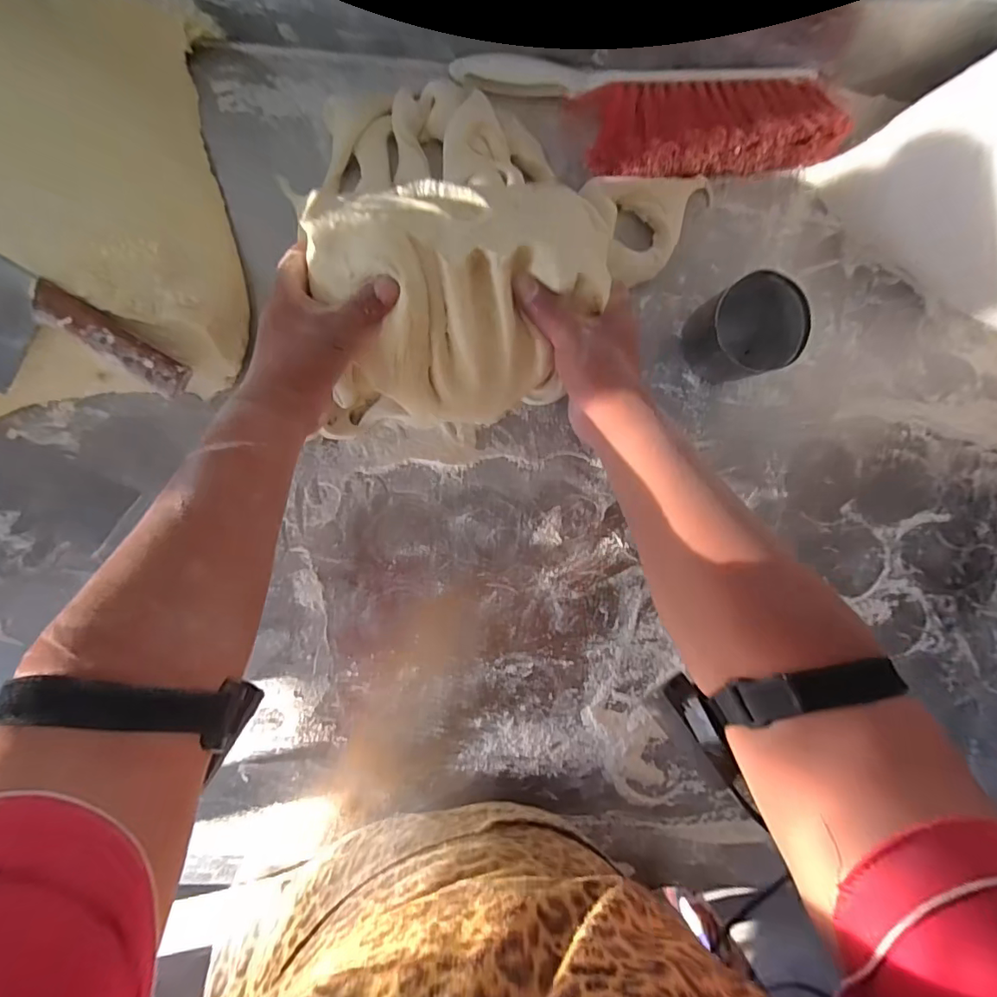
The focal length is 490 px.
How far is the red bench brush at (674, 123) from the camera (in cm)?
42.5
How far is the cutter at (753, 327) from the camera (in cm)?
43.9
